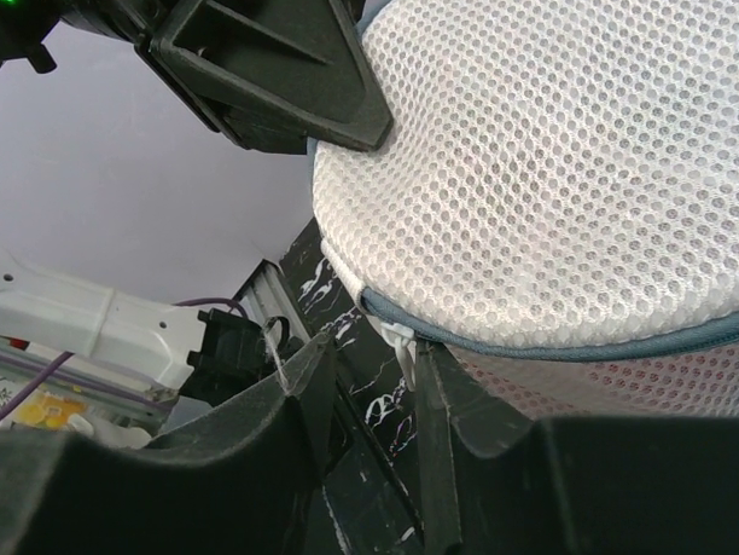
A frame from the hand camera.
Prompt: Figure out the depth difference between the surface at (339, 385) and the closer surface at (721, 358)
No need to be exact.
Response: 432mm.

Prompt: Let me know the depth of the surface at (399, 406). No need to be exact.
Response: 482mm.

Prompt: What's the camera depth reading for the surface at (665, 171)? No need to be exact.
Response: 123mm.

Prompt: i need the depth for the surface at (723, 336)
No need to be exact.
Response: 110mm.

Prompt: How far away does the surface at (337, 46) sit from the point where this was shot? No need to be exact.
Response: 175mm.

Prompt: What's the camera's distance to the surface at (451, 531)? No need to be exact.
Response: 60mm.

